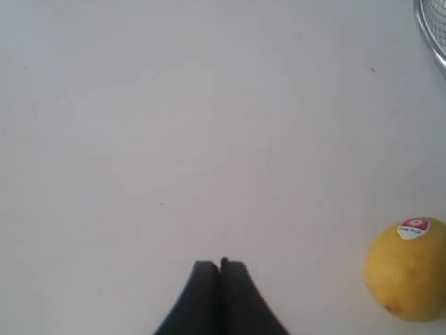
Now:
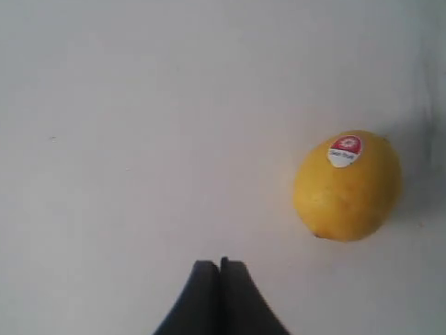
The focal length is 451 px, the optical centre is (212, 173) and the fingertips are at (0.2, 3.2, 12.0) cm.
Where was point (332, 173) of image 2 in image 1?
[400, 244]
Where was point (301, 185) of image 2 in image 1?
[371, 257]
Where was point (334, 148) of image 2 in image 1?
[403, 226]
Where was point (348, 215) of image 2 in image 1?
[415, 283]
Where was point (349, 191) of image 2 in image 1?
[416, 260]
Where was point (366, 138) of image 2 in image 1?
[433, 221]
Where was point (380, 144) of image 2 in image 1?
out of view
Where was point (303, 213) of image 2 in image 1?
[373, 284]
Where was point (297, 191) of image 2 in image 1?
[367, 264]
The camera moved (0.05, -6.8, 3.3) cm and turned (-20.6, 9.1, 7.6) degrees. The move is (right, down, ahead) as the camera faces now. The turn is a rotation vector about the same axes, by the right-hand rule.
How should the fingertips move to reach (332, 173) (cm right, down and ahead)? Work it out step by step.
Same point in image 1: (400, 244)
Lens distortion: small
With the camera's turn undone = (400, 244) rotated by (20.6, -9.1, -7.6) degrees = (319, 60)
Parallax in y = 60 - 173 = -113 px
Pixels from centre = 60 - 173 = -113 px
Depth = (focal length * move down - pixels from centre * move ahead) / parallax = (451 * (-6.8) - (-113) * 3.3) / (-113) = (-3066.8 - (-372.9)) / (-113) = -2693.9 / (-113) = 23.8 cm
Right of the camera = (x - centre x) * depth / focal length = (332 - 212) * 23.8 / 451 = 6.3 cm
Down from the camera = (y - centre y) * depth / focal length = (173 - 173) * 23.8 / 451 = 0.0 cm
Offset = (right, down, depth) - fingertips = (6.3, 0.0, 23.8) - (0.2, 3.2, 12.0) = (6.1, -3.2, 11.8) cm
Between the fingers? no
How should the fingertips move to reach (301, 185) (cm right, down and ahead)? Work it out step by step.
Same point in image 1: (371, 257)
Lens distortion: small
With the camera's turn undone = (371, 257) rotated by (20.6, -9.1, -7.6) degrees = (293, 77)
Parallax in y = 77 - 185 = -108 px
Pixels from centre = 77 - 173 = -96 px
Depth = (focal length * move down - pixels from centre * move ahead) / parallax = (451 * (-6.8) - (-96) * 3.3) / (-108) = (-3066.8 - (-316.8)) / (-108) = -2750 / (-108) = 25.5 cm
Right of the camera = (x - centre x) * depth / focal length = (301 - 212) * 25.5 / 451 = 5.0 cm
Down from the camera = (y - centre y) * depth / focal length = (185 - 173) * 25.5 / 451 = 0.7 cm
Offset = (right, down, depth) - fingertips = (5.0, 0.7, 25.5) - (0.2, 3.2, 12.0) = (4.8, -2.5, 13.5) cm
Between the fingers? no
